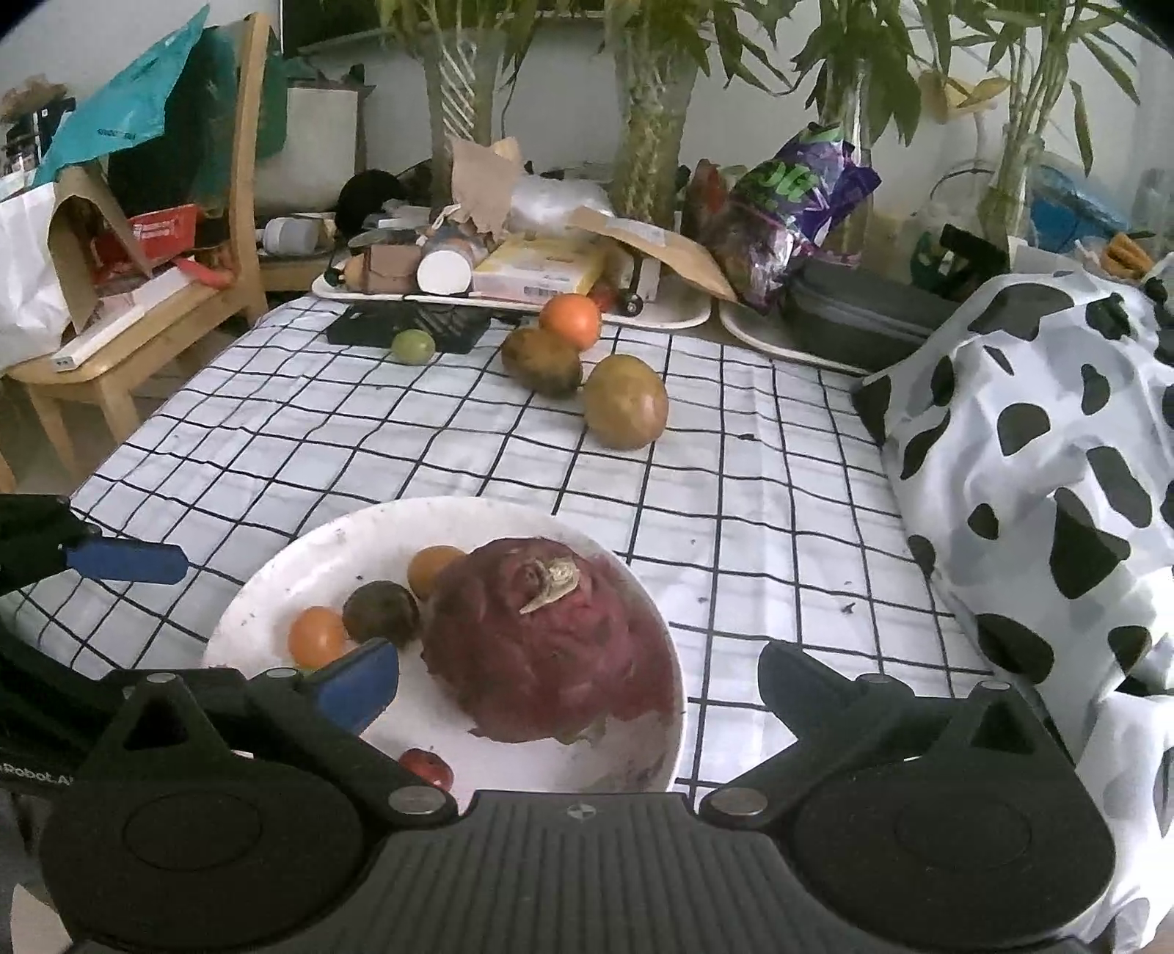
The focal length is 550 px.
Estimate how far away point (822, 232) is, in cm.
44.7
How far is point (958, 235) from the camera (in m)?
0.427
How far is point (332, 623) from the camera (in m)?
0.215
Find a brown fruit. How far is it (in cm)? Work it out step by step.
Location: (625, 398)
Edge pixels: (626, 355), (626, 450)
Size in pixels = 450 - 355 = 95 px
Physical size ≈ 6.1 cm
Depth = focal length · physical size / size in pixels = 550 · 6.1 / 95 = 35.3 cm
